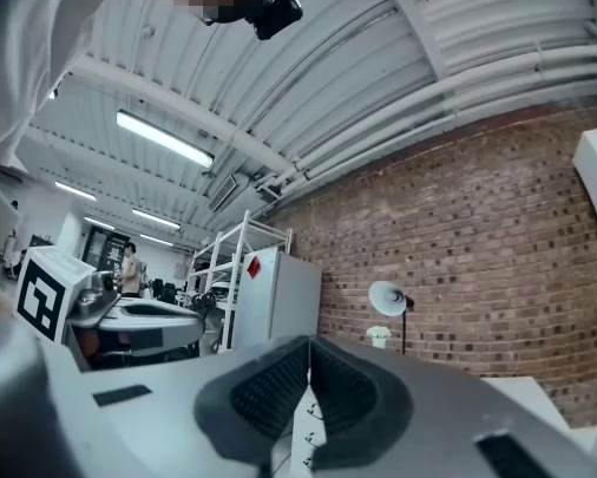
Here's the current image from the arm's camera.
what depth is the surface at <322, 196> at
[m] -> 2.03 m.
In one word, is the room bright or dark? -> Bright
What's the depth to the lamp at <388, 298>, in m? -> 0.63 m.
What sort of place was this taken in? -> It was taken indoors, in a workshop or lab-like room.
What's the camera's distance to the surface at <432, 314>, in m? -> 0.87 m.
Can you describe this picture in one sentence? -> A wide-angle view past a gripper's dark jaws shows a workshop-like room with a brick wall, a white desk lamp, a tall pale cabinet, white shelving and a person in the background.
